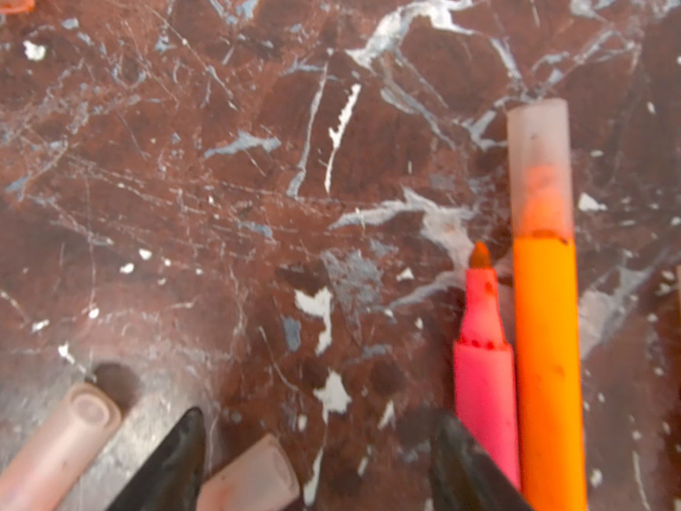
Which of the pinkish pen cap located at (75, 432) and the orange pen located at (538, 129) is closer to the fingertips of the robot arm? pinkish pen cap
